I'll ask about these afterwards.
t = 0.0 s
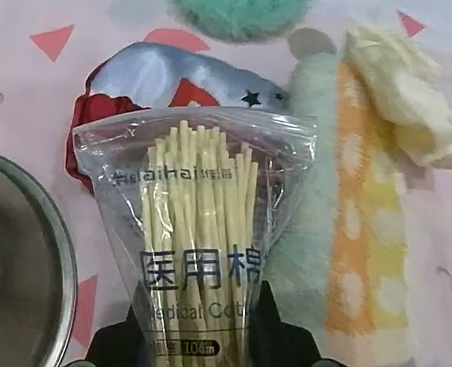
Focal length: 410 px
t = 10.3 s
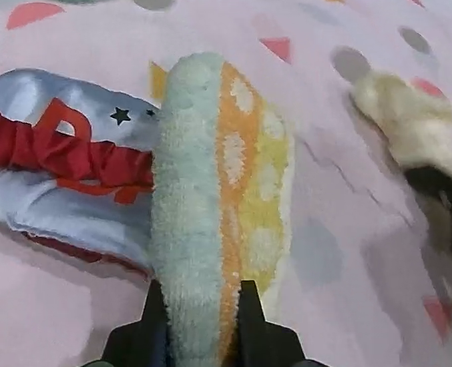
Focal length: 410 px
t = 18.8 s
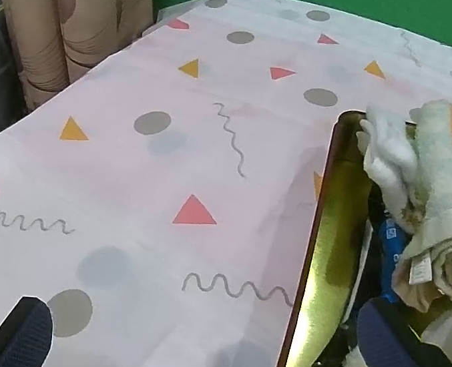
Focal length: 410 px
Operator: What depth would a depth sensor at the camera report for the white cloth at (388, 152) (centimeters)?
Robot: 21.1
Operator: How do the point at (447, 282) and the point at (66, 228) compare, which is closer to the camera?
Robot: point at (447, 282)
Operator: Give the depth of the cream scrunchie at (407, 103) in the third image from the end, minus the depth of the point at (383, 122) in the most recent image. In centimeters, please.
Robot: -8.6
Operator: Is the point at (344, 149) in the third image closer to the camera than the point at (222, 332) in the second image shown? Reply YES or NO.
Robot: NO
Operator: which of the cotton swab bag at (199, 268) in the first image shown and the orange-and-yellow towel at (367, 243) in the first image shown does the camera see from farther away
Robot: orange-and-yellow towel
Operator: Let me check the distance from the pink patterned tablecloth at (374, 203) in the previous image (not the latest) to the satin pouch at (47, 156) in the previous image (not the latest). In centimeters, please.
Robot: 16.9
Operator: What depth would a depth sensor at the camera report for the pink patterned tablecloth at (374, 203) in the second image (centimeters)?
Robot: 21.9
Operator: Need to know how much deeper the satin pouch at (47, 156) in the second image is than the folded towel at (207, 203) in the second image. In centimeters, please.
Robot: 2.6
